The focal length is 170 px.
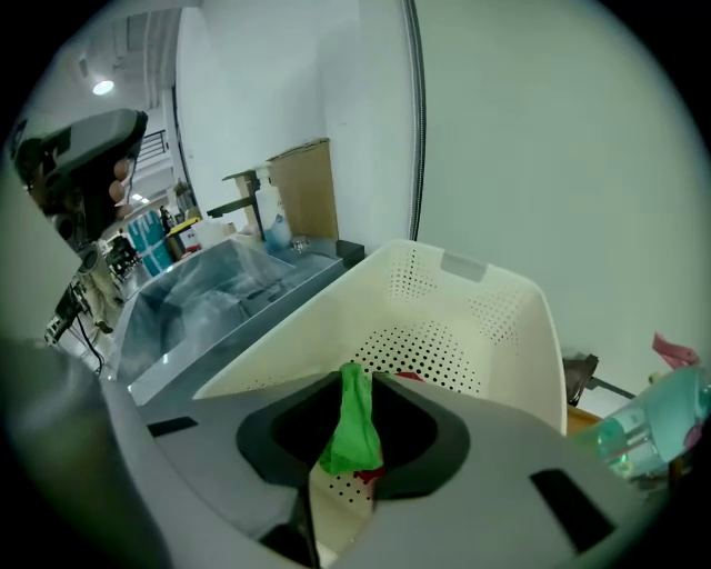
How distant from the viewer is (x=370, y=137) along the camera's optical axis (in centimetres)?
22.1

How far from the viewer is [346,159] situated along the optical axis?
0.870 feet

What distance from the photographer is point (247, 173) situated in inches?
11.09

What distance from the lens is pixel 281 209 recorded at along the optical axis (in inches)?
11.78

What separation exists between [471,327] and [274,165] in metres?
0.61

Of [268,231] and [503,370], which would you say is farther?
[268,231]

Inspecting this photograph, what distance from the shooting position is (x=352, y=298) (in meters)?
0.23

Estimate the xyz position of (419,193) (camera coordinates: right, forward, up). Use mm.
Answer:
(169, 402, 252)

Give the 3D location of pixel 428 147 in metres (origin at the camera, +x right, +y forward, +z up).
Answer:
(0.177, 0.324, 0.346)

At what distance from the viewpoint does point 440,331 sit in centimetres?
29.2

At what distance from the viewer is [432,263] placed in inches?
10.68

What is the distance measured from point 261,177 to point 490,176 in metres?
0.49

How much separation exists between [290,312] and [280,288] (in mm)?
37

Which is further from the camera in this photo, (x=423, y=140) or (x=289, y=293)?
(x=423, y=140)

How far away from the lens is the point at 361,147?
237 mm

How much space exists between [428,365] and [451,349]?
0.182 ft

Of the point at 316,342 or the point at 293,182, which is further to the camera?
the point at 293,182

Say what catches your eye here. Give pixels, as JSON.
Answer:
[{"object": "green towel", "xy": [353, 428]}]
